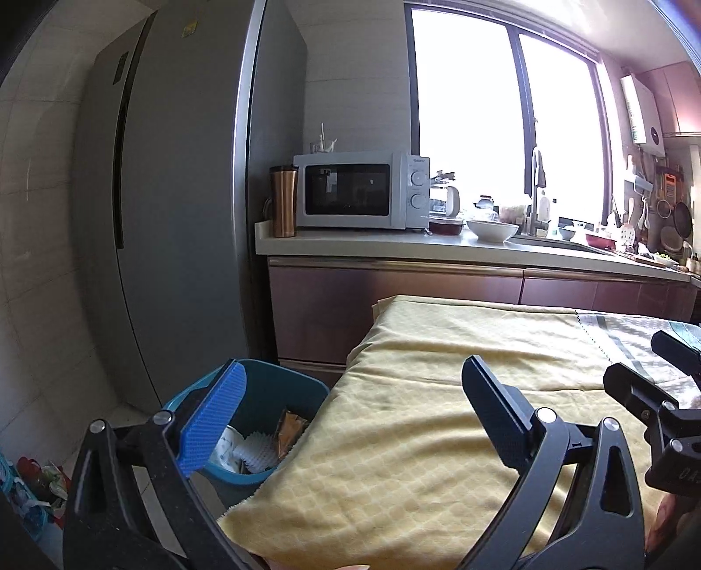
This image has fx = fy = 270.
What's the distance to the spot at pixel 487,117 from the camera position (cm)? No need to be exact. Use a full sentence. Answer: From where the picture was taken, the spot at pixel 487,117 is about 109 cm away.
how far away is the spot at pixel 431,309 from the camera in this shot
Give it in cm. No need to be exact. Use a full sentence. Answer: The estimated depth of the spot at pixel 431,309 from the camera is 45 cm.
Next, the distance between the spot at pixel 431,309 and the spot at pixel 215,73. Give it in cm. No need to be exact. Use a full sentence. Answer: Going straight from the spot at pixel 431,309 to the spot at pixel 215,73 covers 77 cm.
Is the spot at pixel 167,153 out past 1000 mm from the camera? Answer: No.
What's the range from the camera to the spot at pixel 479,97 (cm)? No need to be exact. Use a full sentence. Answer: The spot at pixel 479,97 appears at a camera distance of 106 cm.
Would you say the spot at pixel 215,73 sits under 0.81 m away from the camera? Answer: Yes.
